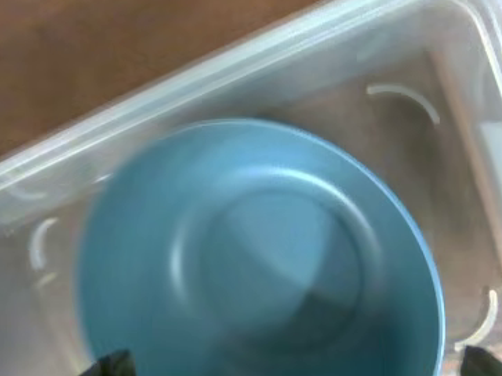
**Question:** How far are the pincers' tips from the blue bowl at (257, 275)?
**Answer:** 15.3 cm

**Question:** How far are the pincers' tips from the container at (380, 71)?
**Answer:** 17.4 cm

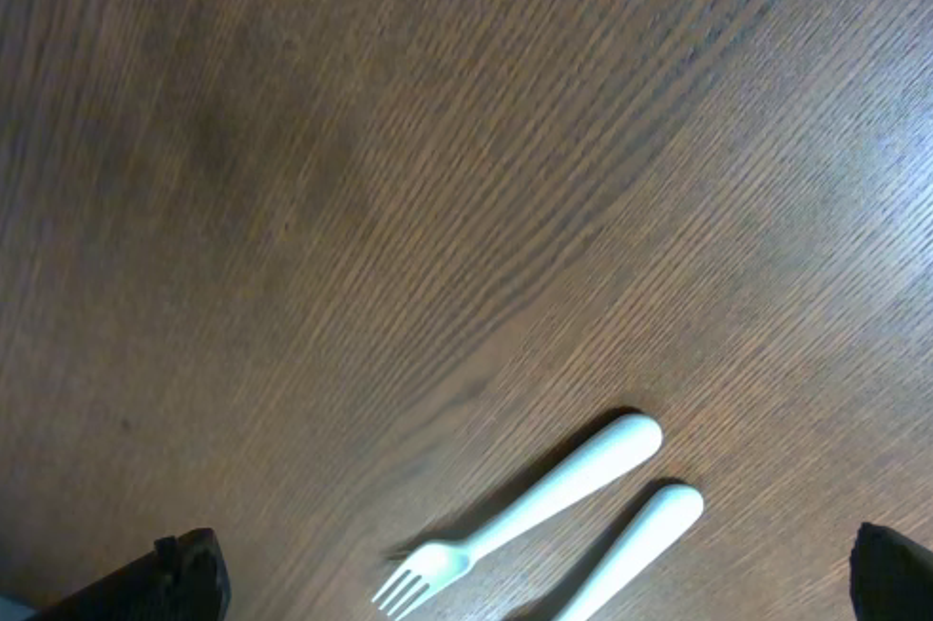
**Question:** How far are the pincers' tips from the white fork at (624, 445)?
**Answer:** 15.7 cm

